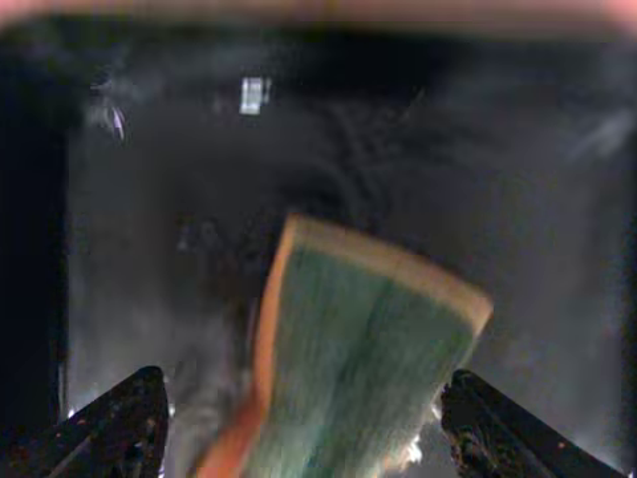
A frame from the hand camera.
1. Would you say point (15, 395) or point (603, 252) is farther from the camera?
Depth comparison of point (15, 395) and point (603, 252): the farther is point (603, 252).
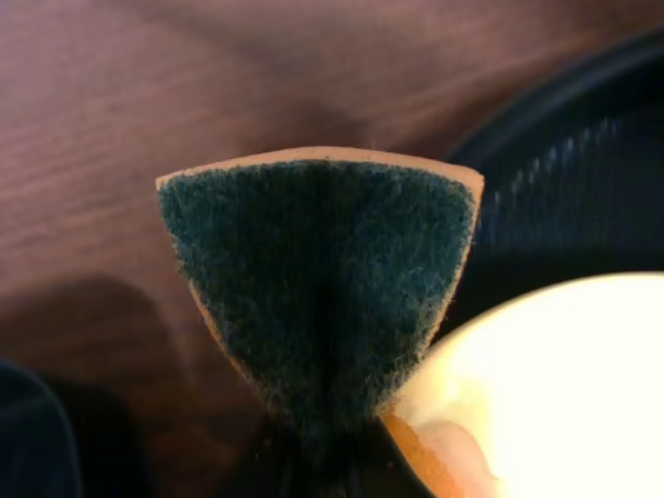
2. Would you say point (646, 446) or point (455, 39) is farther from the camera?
Depth comparison of point (646, 446) and point (455, 39): the farther is point (455, 39).
